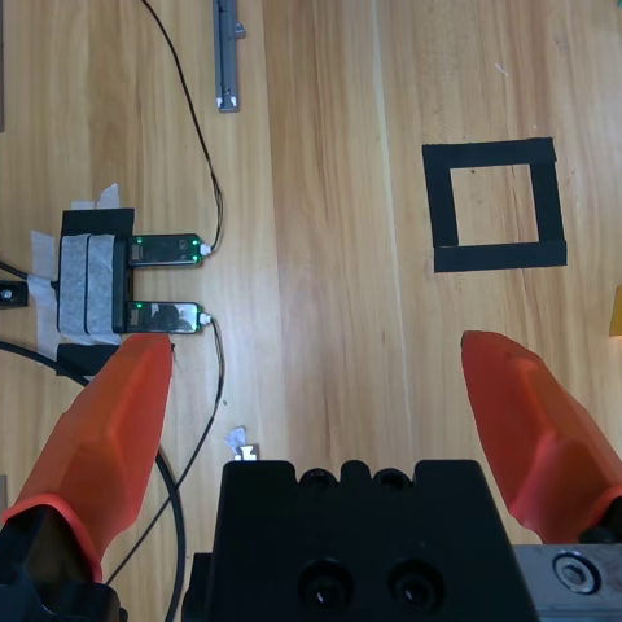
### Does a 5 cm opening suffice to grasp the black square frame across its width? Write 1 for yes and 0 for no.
0

